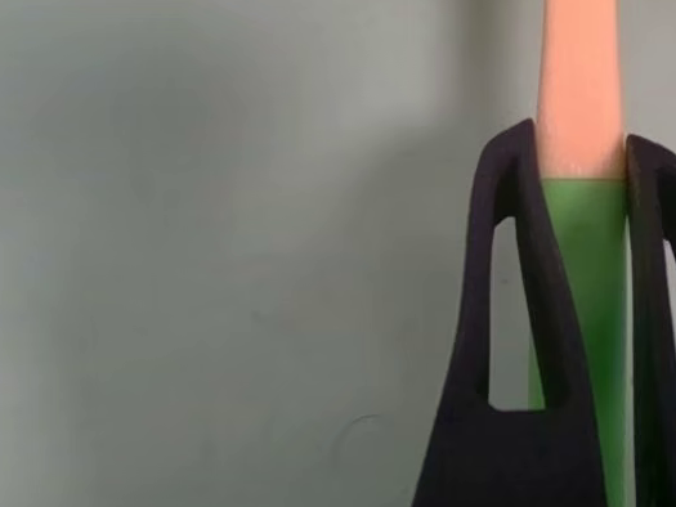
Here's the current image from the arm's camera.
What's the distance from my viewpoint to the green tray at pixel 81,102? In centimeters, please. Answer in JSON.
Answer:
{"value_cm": 18.1}
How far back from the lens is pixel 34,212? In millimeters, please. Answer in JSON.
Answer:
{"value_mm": 179}
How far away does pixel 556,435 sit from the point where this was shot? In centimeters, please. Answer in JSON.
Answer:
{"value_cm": 8.4}
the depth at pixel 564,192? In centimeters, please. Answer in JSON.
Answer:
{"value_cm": 12.0}
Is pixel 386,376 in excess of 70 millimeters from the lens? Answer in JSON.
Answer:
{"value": true}
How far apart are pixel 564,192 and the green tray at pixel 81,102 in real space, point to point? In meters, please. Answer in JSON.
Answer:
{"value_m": 0.106}
